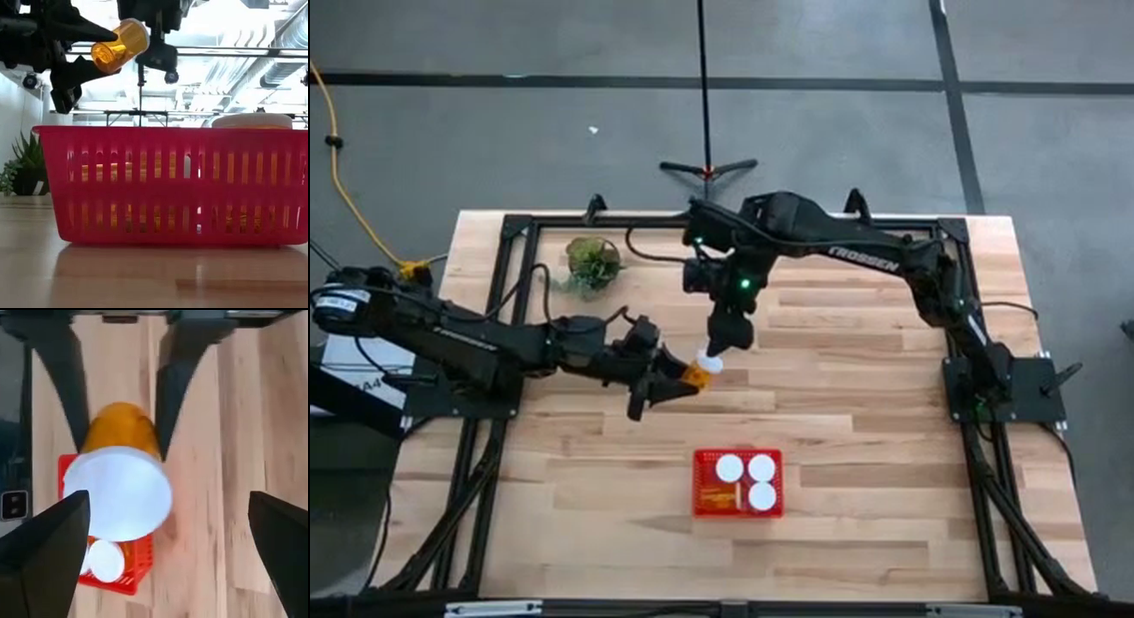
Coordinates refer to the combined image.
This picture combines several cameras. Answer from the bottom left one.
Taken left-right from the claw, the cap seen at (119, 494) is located 20 mm to the left.
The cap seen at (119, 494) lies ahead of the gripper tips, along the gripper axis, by 12 mm.
